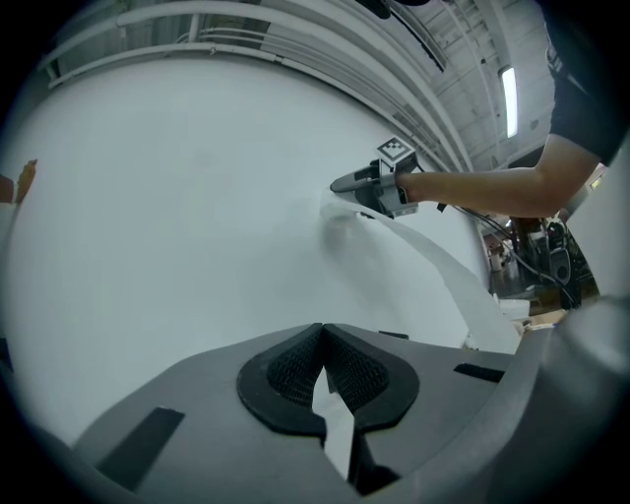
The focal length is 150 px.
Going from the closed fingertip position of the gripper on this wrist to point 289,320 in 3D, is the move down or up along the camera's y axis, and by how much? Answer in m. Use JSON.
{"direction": "down", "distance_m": 0.074}

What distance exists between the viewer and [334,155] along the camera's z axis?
1.553ft

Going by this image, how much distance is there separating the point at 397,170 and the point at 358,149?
1.529ft

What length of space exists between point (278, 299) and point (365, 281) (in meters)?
0.228

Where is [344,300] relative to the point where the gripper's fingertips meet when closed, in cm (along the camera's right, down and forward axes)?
(5.3, 5.9, 21.1)

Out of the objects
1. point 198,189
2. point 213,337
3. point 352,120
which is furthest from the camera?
point 352,120

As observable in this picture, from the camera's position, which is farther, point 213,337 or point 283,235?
point 283,235

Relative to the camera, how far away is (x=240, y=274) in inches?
9.31

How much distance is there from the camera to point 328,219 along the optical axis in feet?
1.206

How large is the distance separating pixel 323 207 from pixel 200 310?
33.4cm

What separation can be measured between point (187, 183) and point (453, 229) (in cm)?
170.6

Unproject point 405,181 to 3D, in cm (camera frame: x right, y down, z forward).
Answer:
(17.0, -13.4, 24.7)

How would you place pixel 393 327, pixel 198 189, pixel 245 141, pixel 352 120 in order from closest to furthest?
pixel 198 189
pixel 245 141
pixel 393 327
pixel 352 120

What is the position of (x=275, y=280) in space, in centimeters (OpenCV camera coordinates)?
(-7.6, 5.4, 26.3)

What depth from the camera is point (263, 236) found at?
0.901ft

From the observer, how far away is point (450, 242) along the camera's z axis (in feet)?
2.885

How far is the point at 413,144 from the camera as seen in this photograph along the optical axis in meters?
1.263

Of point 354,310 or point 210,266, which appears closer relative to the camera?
point 210,266

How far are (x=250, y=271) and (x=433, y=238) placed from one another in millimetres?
894

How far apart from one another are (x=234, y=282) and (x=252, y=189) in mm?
194

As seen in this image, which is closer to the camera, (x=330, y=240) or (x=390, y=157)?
(x=390, y=157)

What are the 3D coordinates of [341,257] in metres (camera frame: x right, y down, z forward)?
(0.058, 0.016, 0.352)

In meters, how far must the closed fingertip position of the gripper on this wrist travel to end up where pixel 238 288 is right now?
0.182

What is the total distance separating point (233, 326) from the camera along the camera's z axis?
0.207 meters

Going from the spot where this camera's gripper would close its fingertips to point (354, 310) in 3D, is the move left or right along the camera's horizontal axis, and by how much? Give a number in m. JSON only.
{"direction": "right", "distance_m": 0.081}

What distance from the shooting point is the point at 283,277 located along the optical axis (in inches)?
10.72

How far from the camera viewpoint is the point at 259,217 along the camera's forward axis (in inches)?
11.08
